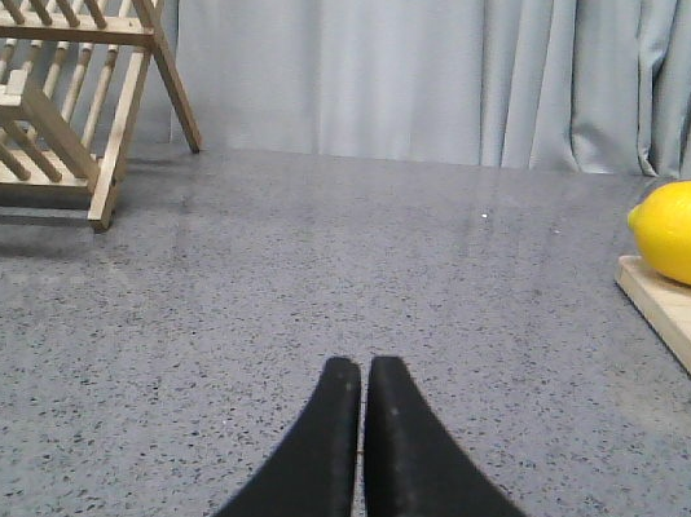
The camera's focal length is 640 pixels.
Q: the depth at point (313, 433)?
A) 8.7 cm
B) 1.4 cm
C) 2.6 cm
D) 4.8 cm
A: A) 8.7 cm
Q: the depth at point (683, 198)?
A) 57.0 cm
B) 37.5 cm
A: B) 37.5 cm
Q: the depth at point (39, 310)?
A) 70.5 cm
B) 37.1 cm
C) 19.5 cm
D) 10.2 cm
A: B) 37.1 cm
Q: the depth at point (466, 478)?
A) 27.5 cm
B) 7.8 cm
C) 11.9 cm
D) 18.1 cm
A: B) 7.8 cm
Q: the depth at point (137, 88)?
A) 38.3 cm
B) 27.1 cm
C) 54.0 cm
A: C) 54.0 cm
Q: the depth at point (554, 29)?
A) 68.8 cm
B) 115.6 cm
A: A) 68.8 cm
Q: camera to point (140, 226) distance pls
A) 33.3 cm
B) 50.4 cm
A: B) 50.4 cm
Q: I want to know how far point (466, 478) is from point (140, 226).
A) 18.2 cm
B) 29.0 cm
C) 73.8 cm
D) 46.3 cm
A: D) 46.3 cm
